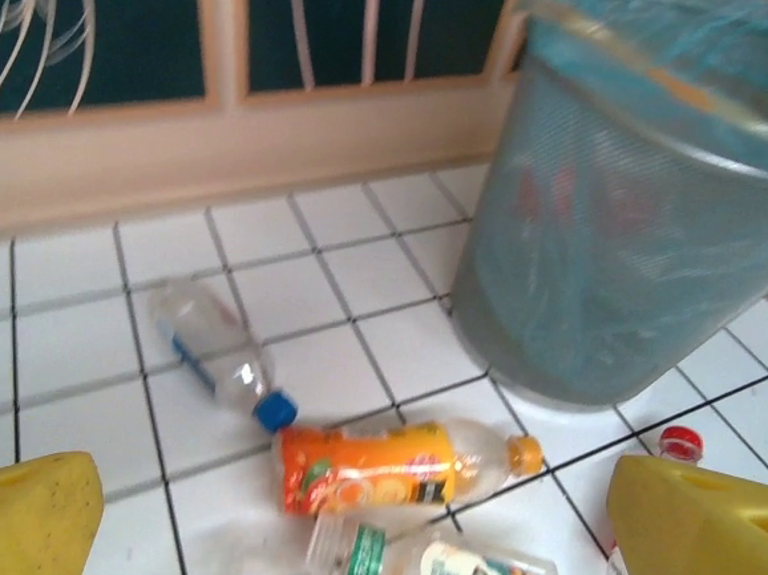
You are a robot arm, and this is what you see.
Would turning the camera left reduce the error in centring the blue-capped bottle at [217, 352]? yes
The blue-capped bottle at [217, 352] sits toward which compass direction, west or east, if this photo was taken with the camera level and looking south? east
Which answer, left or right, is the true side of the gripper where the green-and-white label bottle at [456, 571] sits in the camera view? right
